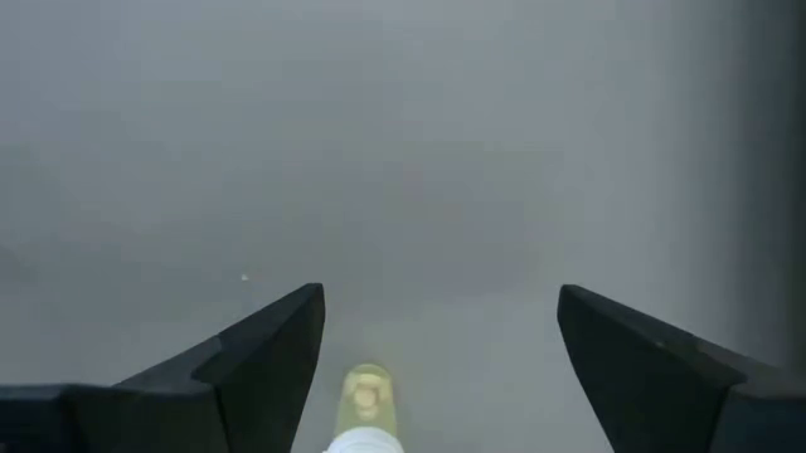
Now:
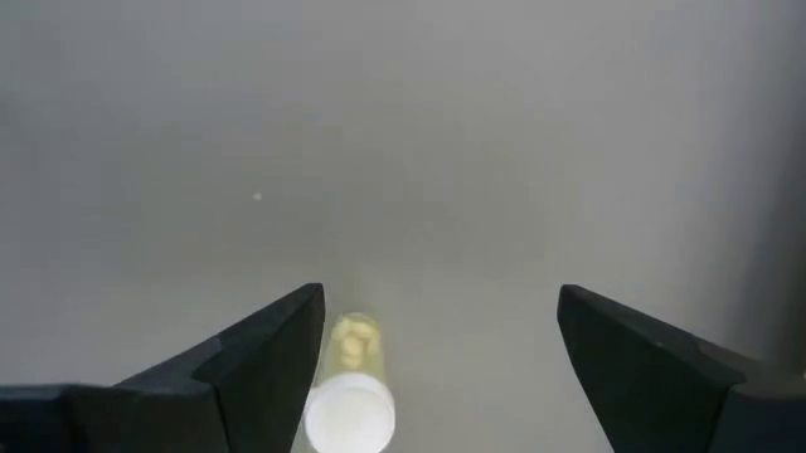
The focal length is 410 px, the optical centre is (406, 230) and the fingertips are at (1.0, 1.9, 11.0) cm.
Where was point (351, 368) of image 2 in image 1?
[362, 421]
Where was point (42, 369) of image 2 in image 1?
out of view
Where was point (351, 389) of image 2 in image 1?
[361, 444]
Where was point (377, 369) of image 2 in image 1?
[388, 420]
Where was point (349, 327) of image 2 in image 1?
[357, 380]
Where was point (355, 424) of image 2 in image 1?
out of view
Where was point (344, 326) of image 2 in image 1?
[352, 380]
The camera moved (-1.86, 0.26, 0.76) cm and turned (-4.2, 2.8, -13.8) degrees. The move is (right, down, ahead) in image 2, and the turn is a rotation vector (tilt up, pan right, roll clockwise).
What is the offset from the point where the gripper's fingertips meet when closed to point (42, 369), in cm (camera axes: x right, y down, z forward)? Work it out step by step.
Match in image 1: out of view, so can't triangulate
Depth ≈ 18.0 cm
Right of the camera ≈ -16.2 cm
Down from the camera ≈ 6.2 cm
From the fingertips = (right, down, depth) - fingertips = (-16.2, 6.2, 18.0) - (1.0, 1.9, 11.0) = (-17.2, 4.3, 7.0) cm
Between the fingers? no
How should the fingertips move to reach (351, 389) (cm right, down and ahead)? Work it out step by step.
Match in image 1: (361, 444)
Lens distortion: small
Corrected for the turn = (361, 444) rotated by (4.2, -2.8, 13.8) degrees = (297, 391)
Shift in x = 297 - 351 = -54 px
Pixels from centre = 297 - 406 = -109 px
Depth = (focal length · move right - pixels from centre · move ahead) / shift = (410 · (-1.86) - (-109) · 0.76) / (-54) = (-762.6 - (-82.84)) / (-54) = -679.76 / (-54) = 12.6 cm
Right of the camera = (x - centre x) · depth / focal length = (351 - 406) · 12.6 / 410 = -1.7 cm
Down from the camera = (y - centre y) · depth / focal length = (389 - 230) · 12.6 / 410 = 4.9 cm
From the fingertips = (right, down, depth) - fingertips = (-1.7, 4.9, 12.6) - (1.0, 1.9, 11.0) = (-2.7, 3.0, 1.6) cm
Between the fingers? no
